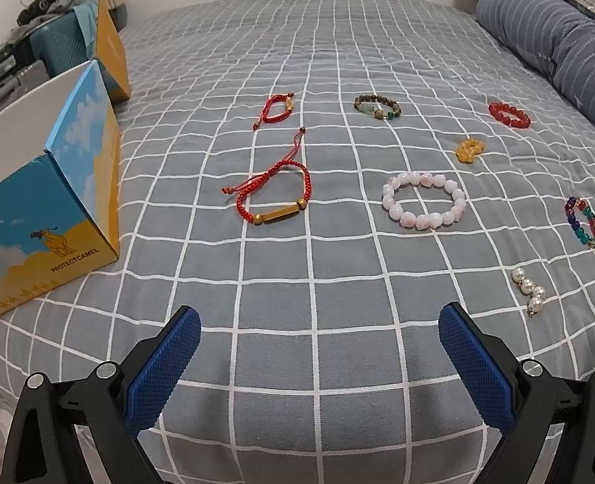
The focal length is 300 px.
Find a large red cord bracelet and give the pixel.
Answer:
(272, 196)

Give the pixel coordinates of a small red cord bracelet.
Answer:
(275, 109)

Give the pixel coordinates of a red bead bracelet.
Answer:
[508,114]

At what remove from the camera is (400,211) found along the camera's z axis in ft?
0.724

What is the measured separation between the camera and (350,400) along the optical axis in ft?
0.474

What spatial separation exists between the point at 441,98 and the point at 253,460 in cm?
47.7

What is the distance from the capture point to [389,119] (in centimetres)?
31.9

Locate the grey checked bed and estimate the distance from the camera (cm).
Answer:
[321,297], 18.7 cm

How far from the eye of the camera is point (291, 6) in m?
0.802

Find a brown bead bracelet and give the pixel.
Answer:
(378,106)

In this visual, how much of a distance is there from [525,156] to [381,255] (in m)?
0.260

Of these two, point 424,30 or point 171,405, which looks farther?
point 424,30

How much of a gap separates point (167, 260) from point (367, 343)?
0.157 m

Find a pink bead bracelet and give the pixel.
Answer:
(424, 199)

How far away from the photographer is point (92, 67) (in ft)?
0.765

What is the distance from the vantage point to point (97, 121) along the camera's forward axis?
0.240 meters

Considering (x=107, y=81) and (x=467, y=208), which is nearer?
(x=467, y=208)

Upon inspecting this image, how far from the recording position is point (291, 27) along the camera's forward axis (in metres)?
0.689

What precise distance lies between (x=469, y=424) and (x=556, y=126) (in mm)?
487

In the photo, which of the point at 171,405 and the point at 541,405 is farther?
the point at 171,405

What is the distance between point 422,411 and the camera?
136 millimetres

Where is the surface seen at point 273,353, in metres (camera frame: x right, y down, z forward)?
(-0.015, 0.066, 0.166)

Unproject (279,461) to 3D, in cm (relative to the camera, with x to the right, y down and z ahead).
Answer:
(-1.3, 12.2, 13.1)
